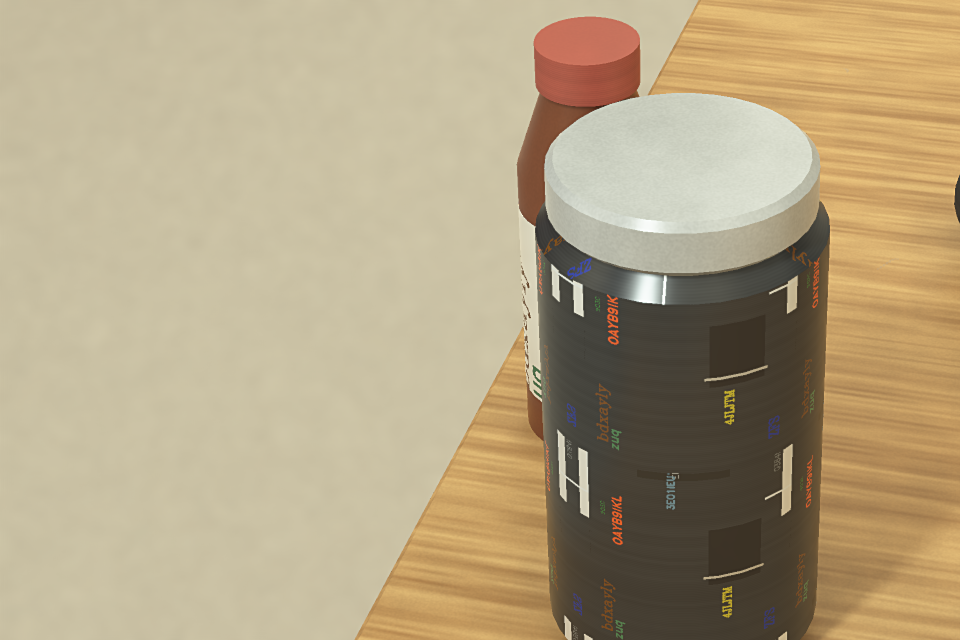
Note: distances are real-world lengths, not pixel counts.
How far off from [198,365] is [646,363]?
161.0 centimetres

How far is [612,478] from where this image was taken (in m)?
0.61

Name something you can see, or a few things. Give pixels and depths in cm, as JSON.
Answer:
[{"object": "jar", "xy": [682, 370], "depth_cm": 58.7}]

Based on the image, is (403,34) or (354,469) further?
(403,34)

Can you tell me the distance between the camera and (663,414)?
0.59 meters

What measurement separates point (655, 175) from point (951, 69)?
14.84 inches

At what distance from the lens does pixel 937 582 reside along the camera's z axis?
2.234 ft

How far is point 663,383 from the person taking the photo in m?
0.59

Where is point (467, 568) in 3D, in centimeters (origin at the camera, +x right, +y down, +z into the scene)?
(-0.4, 7.1, 69.6)

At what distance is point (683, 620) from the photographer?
2.068ft

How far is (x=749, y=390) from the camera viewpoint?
59.3 cm

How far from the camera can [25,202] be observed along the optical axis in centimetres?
242.6

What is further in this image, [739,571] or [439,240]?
[439,240]

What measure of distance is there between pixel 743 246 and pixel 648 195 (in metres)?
0.03

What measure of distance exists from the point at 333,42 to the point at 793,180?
213.6 cm

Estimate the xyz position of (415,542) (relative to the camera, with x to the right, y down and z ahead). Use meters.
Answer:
(-0.019, 0.065, 0.707)

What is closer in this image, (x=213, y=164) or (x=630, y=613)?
(x=630, y=613)

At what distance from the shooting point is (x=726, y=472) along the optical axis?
1.984 feet
